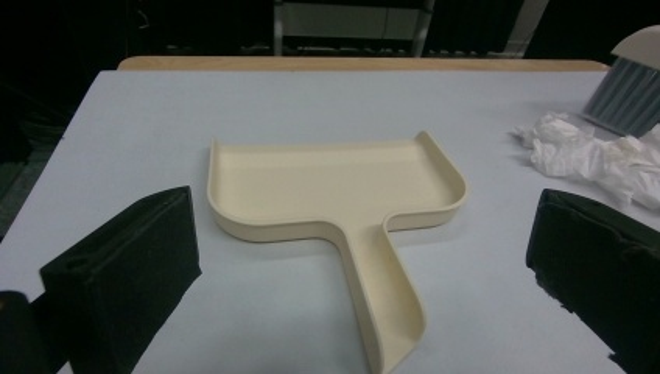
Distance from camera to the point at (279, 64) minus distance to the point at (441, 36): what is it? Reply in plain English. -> Roughly -1800 mm.
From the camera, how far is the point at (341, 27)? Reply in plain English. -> It's roughly 1687 mm from the lens.
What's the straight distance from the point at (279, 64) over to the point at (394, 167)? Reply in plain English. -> roughly 269 mm
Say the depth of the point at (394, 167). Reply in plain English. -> Estimated at 268 mm.
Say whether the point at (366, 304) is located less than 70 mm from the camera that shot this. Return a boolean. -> False
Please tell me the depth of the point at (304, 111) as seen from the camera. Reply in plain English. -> The point at (304, 111) sits about 328 mm away.
